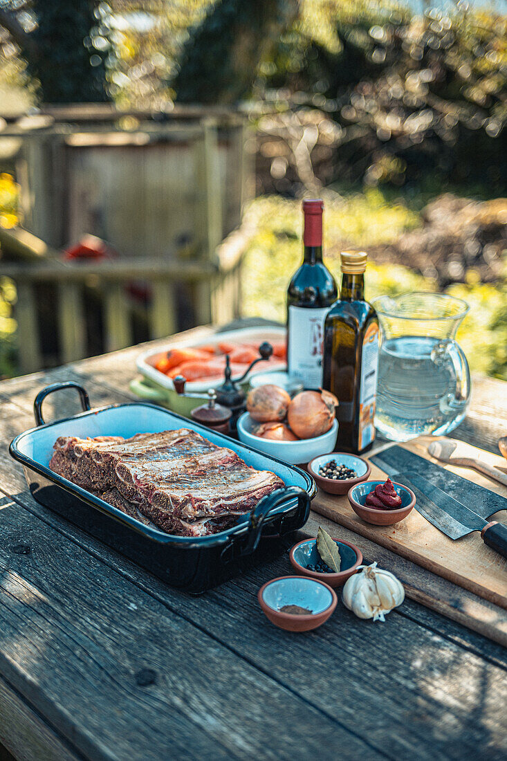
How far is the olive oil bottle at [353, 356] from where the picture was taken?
It's roughly 117.8 cm from the lens.
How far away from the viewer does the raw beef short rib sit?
Somewhere near 102.2 cm.
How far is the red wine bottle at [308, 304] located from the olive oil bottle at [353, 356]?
13.9 cm
